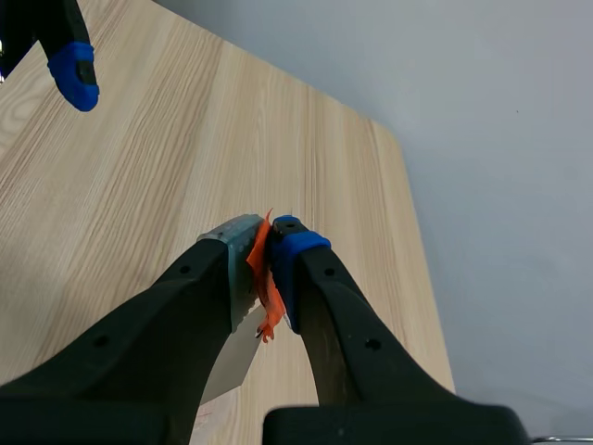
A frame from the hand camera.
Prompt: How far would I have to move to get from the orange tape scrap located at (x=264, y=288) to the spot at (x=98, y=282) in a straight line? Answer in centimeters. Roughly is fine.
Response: 26 cm

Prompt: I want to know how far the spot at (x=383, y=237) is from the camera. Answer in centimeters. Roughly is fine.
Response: 56 cm

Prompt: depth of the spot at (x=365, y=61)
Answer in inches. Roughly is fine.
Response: 28 in

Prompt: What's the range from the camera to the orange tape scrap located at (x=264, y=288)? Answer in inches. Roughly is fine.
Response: 5 in

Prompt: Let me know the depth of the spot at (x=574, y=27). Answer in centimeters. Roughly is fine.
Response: 54 cm

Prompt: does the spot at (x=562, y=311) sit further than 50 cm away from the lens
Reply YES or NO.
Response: YES

